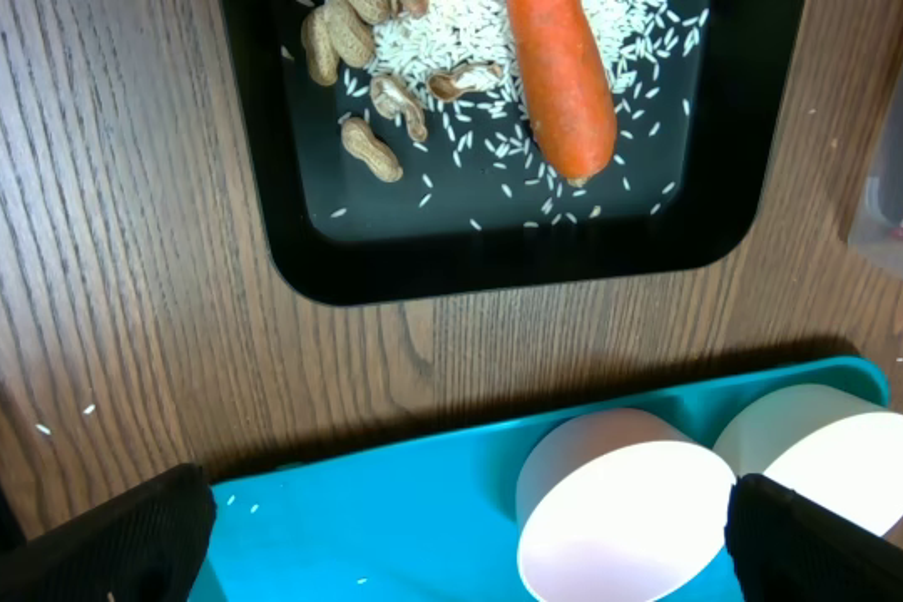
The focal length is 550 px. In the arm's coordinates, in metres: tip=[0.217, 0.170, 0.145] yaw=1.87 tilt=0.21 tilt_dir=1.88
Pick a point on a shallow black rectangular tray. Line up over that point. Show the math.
Shallow black rectangular tray: at (408, 251)
Where the gripper would land: (394, 228)
Offset right in the image ≈ 0.005 m
Offset up in the image ≈ -0.010 m
Image right, in the arm's axes = (cos(yaw), sin(yaw)) = (cos(1.87), sin(1.87)) = (-0.295, 0.956)
Image up, in the arm's axes = (-sin(yaw), cos(yaw)) = (-0.956, -0.295)
Move = offset right × image right + offset up × image up = 0.005 × (-0.295, 0.956) + (-0.010) × (-0.956, -0.295) = (0.008, 0.008) m
Target = tip + move = (0.217, 0.170) + (0.008, 0.008) = (0.225, 0.178) m
Distance to move = √(0.008² + 0.008²) = 0.011 m
Lined up before moving (within 0.02 m)? 0.011 < 0.02, so yes
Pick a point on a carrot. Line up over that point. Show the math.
Carrot: at (564, 77)
Where the gripper would land: (394, 228)
Offset right in the image ≈ 0.059 m
Offset up in the image ≈ 0.060 m
Image right, in the arm's axes = (cos(yaw), sin(yaw)) = (cos(1.87), sin(1.87)) = (-0.295, 0.956)
Image up, in the arm's axes = (-sin(yaw), cos(yaw)) = (-0.956, -0.295)
Move = offset right × image right + offset up × image up = 0.059 × (-0.295, 0.956) + 0.060 × (-0.956, -0.295) = (-0.075, 0.039) m
Target = tip + move = (0.217, 0.170) + (-0.075, 0.039) = (0.142, 0.209) m
Distance to move = √((-0.075)² + 0.039²) = 0.085 m
Lined up before moving (within 0.02 m)? 0.085 ≥ 0.02, so no
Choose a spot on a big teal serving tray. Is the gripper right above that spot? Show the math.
Big teal serving tray: at (378, 524)
Where the gripper would land: (394, 228)
Offset right in the image ≈ -0.018 m
Offset up in the image ≈ -0.171 m
Image right, in the arm's axes = (cos(yaw), sin(yaw)) = (cos(1.87), sin(1.87)) = (-0.295, 0.956)
Image up, in the arm's axes = (-sin(yaw), cos(yaw)) = (-0.956, -0.295)
Move = offset right × image right + offset up × image up = -0.018 × (-0.295, 0.956) + (-0.171) × (-0.956, -0.295) = (0.169, 0.033) m
Target = tip + move = (0.217, 0.170) + (0.169, 0.033) = (0.386, 0.203) m
Distance to move = √(0.169² + 0.033²) = 0.172 m
Lined up (within 0.02 m)? 0.172 ≥ 0.02, so no
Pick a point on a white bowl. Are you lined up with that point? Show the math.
White bowl: at (840, 448)
Where the gripper would land: (394, 228)
Offset right in the image ≈ 0.221 m
Offset up in the image ≈ -0.119 m
Image right, in the arm's axes = (cos(yaw), sin(yaw)) = (cos(1.87), sin(1.87)) = (-0.295, 0.956)
Image up, in the arm's axes = (-sin(yaw), cos(yaw)) = (-0.956, -0.295)
Move = offset right × image right + offset up × image up = 0.221 × (-0.295, 0.956) + (-0.119) × (-0.956, -0.295) = (0.049, 0.246) m
Target = tip + move = (0.217, 0.170) + (0.049, 0.246) = (0.266, 0.416) m
Distance to move = √(0.049² + 0.246²) = 0.251 m
Lined up (within 0.02 m)? 0.251 ≥ 0.02, so no
